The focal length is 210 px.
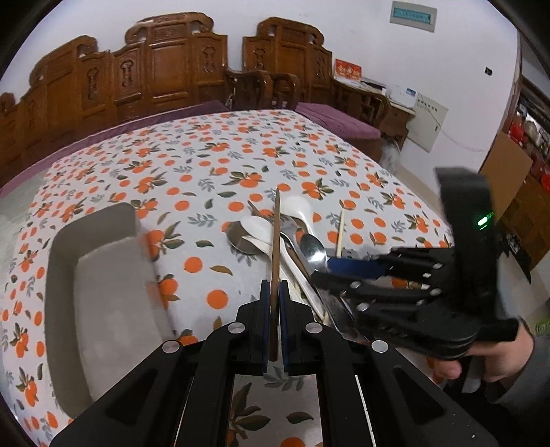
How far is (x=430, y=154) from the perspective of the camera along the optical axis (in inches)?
50.28

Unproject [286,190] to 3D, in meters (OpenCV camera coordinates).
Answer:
(0.019, -0.068, 0.326)

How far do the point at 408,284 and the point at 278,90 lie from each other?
36.93 inches

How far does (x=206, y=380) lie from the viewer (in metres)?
0.049

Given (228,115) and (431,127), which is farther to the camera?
(431,127)

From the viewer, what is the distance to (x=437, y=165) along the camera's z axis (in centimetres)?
125.4

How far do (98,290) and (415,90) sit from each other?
2.055 m

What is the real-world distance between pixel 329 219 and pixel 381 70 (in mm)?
1952

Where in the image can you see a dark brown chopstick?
(275, 241)

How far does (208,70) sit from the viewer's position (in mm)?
910

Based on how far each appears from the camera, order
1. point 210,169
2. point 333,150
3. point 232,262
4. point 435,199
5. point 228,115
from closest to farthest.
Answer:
1. point 232,262
2. point 210,169
3. point 333,150
4. point 228,115
5. point 435,199

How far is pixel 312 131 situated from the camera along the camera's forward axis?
0.542 m

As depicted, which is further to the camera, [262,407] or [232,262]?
[232,262]

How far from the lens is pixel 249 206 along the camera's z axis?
0.290 meters

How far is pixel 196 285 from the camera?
0.658 ft

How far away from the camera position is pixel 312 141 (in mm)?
487

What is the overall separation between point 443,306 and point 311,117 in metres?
1.030

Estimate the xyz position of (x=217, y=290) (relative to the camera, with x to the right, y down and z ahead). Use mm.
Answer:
(-57, 56, 201)

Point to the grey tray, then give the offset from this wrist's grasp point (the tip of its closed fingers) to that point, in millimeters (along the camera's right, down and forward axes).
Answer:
[103, 296], offset (-185, 32, 35)
